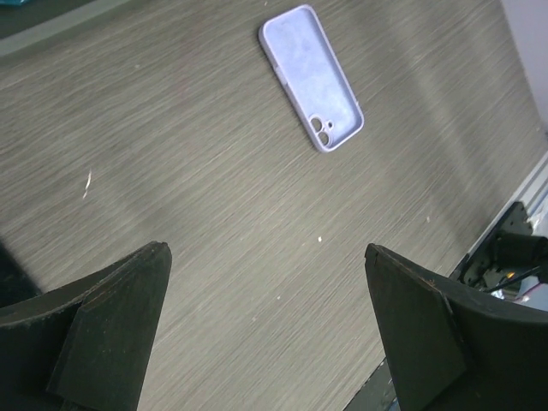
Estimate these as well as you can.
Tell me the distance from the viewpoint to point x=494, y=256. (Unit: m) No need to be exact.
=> Roughly 0.52 m
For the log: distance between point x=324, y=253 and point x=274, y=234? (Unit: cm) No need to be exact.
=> Roughly 7 cm
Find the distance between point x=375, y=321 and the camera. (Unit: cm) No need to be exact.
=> Roughly 43 cm
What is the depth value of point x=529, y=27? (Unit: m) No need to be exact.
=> Roughly 0.56 m
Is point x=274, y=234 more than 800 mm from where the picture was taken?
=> No
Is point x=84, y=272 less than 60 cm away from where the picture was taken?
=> Yes
